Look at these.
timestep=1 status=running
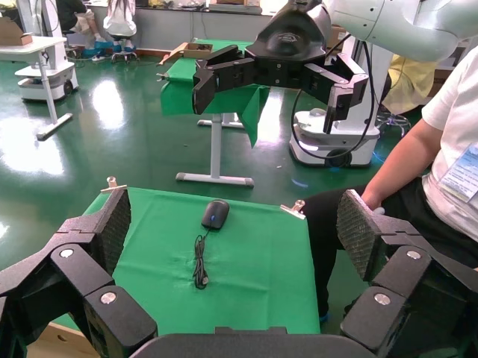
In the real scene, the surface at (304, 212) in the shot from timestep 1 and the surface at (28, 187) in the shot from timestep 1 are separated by 1.76 m, point to point.
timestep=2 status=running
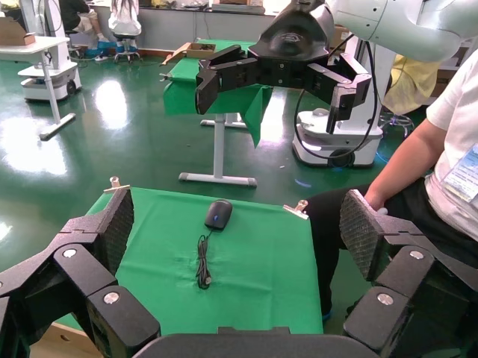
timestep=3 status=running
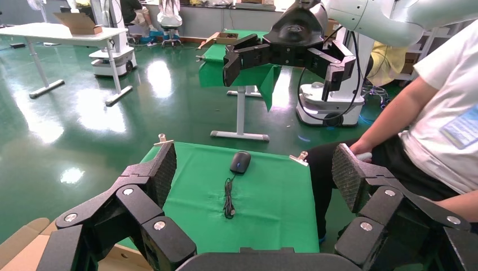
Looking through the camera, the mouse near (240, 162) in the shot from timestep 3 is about 0.81 m away.
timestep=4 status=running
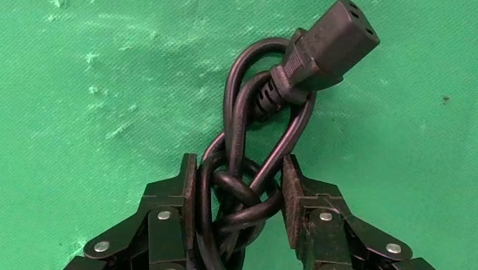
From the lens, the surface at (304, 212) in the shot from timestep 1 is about 0.88 m away.
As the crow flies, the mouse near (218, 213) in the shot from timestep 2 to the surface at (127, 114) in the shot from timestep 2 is 2.37 m.
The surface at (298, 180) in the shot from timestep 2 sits 2.17 m from the camera.
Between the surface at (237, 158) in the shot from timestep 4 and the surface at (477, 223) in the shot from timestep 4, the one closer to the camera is the surface at (237, 158) in the shot from timestep 4.
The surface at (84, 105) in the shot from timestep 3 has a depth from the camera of 2.45 m.
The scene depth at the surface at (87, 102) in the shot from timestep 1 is 3.04 m.
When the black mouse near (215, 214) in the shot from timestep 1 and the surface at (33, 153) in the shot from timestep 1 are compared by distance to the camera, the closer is the black mouse near (215, 214) in the shot from timestep 1.
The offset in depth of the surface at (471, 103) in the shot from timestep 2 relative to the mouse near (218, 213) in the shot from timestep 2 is -0.18 m.
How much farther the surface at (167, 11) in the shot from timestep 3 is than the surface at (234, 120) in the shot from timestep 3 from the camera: 1.80 m.
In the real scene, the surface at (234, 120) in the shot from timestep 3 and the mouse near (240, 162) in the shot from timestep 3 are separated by 1.55 m, point to point.
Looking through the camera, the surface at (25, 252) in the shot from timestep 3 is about 0.56 m away.
